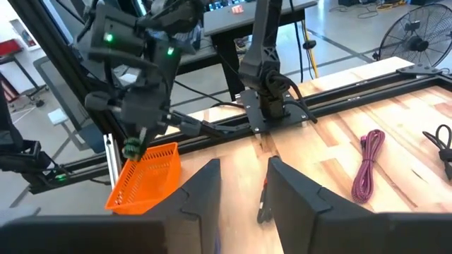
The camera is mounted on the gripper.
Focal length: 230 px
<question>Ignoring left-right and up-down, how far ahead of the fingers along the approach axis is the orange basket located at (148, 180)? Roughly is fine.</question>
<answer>33 cm</answer>
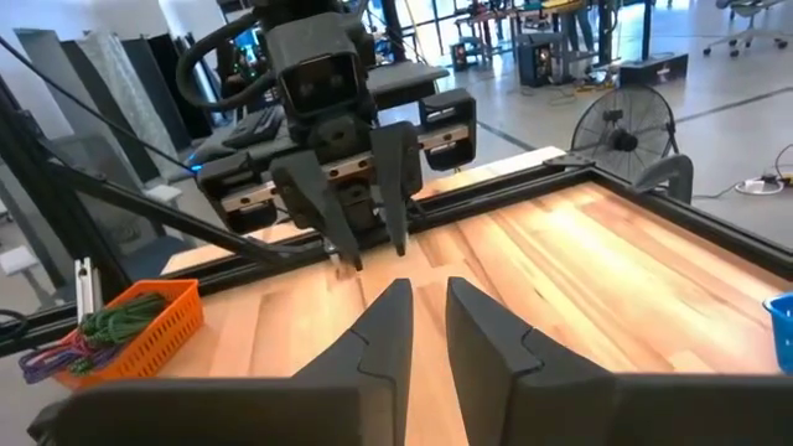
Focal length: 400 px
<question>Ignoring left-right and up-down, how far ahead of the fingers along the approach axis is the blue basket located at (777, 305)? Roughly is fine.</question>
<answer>15 cm</answer>
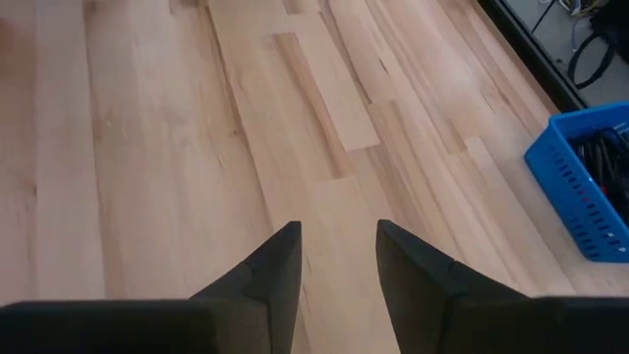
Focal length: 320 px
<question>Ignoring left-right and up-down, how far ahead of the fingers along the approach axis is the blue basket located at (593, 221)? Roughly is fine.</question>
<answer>17 cm</answer>
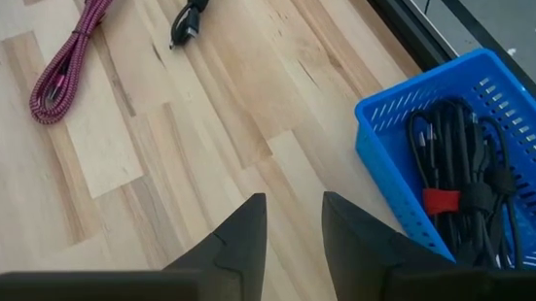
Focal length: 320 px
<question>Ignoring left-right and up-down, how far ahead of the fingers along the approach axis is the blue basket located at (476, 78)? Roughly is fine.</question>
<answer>14 cm</answer>
